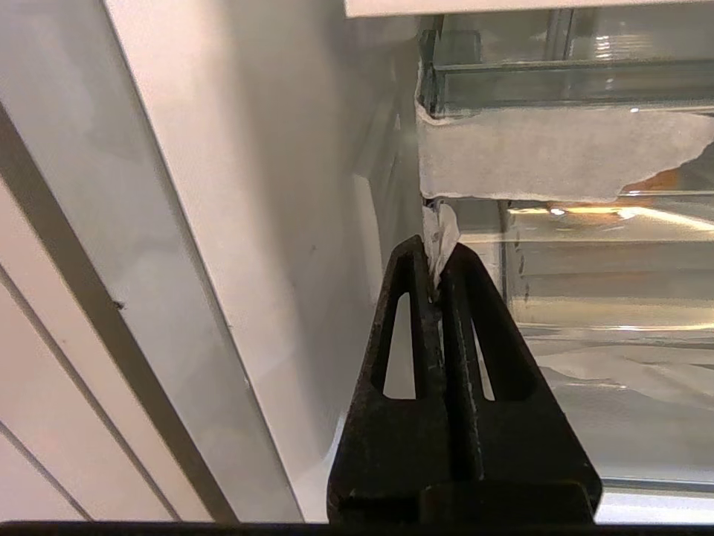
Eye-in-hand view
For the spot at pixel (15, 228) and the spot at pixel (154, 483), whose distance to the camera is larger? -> the spot at pixel (154, 483)
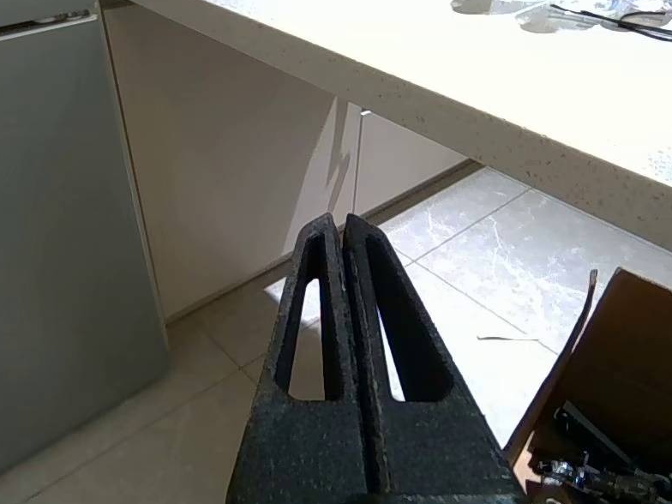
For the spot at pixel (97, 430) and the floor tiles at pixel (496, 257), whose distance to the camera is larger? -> the floor tiles at pixel (496, 257)
